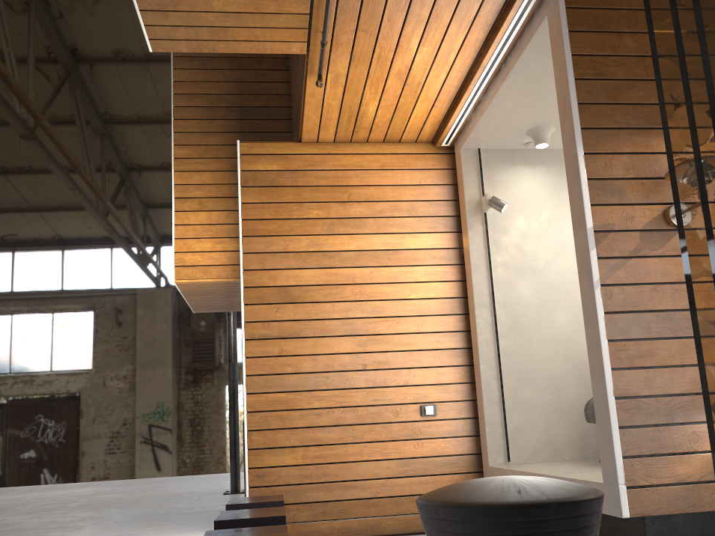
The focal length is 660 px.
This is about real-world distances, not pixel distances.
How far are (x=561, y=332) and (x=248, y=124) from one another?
11.9 feet

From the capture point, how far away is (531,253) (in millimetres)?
5180

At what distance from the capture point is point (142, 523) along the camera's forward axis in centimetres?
635

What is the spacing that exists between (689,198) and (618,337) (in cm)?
248

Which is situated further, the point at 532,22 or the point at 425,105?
the point at 425,105

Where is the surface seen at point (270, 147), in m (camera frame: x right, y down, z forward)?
(-0.69, -0.96, 5.33)

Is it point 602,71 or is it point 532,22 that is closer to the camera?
point 602,71

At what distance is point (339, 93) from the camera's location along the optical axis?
15.3 feet

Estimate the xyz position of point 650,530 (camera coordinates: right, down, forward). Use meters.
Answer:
(1.39, 1.24, 3.08)

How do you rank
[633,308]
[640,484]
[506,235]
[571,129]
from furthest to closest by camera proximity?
[506,235]
[571,129]
[633,308]
[640,484]

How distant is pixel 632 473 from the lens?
9.71ft

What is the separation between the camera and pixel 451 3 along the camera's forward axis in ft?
12.3

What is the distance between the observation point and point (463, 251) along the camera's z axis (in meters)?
5.31

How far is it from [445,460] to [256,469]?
140 centimetres

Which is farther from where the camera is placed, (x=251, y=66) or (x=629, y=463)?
(x=251, y=66)

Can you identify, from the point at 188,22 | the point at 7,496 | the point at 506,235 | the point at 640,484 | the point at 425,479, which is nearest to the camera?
the point at 640,484

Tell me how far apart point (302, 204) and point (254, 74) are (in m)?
2.17

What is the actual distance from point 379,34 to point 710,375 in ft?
11.7

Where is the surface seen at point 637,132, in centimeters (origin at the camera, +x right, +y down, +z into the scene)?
(141, -68, 339)

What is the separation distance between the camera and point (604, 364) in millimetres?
3071

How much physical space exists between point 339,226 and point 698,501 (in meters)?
3.15

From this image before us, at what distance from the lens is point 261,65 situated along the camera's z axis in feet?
22.3

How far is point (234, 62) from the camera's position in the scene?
6.77 metres
